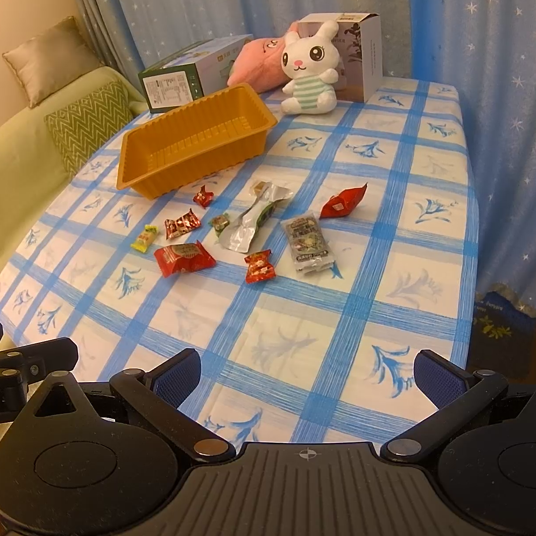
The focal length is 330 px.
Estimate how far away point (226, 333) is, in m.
0.342
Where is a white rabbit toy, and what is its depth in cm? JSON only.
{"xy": [309, 60], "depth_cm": 51.2}
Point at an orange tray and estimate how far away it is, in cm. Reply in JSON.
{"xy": [211, 134], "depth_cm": 59.7}
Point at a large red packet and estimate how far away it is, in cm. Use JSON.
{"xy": [341, 203], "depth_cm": 39.9}
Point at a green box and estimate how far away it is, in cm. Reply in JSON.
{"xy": [194, 72], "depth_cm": 61.5}
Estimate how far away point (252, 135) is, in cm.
47.9
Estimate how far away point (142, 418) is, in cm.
6.4
